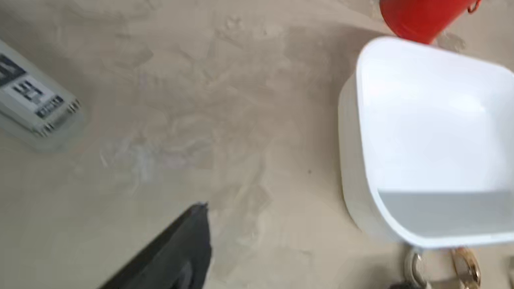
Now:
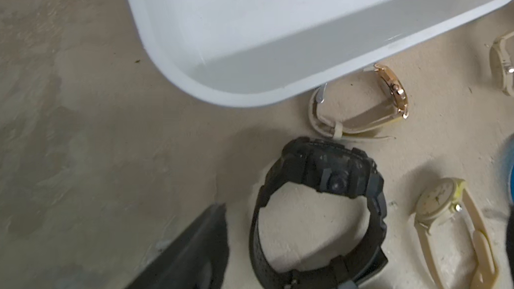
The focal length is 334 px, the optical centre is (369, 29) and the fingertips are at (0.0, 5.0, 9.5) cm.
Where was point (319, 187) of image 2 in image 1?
out of view
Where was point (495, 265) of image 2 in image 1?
out of view
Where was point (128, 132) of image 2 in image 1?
[293, 223]
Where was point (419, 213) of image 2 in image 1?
out of view
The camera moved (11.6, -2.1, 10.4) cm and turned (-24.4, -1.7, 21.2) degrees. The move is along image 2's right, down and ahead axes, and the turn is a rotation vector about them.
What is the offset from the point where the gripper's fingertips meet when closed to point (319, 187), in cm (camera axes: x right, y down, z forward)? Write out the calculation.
Match in image 1: out of view, so can't triangulate
Depth by eye ~ 16.0 cm
Right of the camera ~ -2.4 cm
Down from the camera ~ 7.1 cm
Offset = (right, down, depth) - fingertips = (-2.4, 7.1, 16.0) - (0.0, 5.0, 9.5) = (-2.4, 2.1, 6.5) cm
Between the fingers? no
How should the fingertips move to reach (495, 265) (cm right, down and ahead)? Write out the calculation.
Match in image 1: out of view, so can't triangulate
Depth by eye ~ 19.9 cm
Right of the camera ~ 7.6 cm
Down from the camera ~ 13.3 cm
Offset = (right, down, depth) - fingertips = (7.6, 13.3, 19.9) - (0.0, 5.0, 9.5) = (7.6, 8.3, 10.4) cm
Between the fingers? no
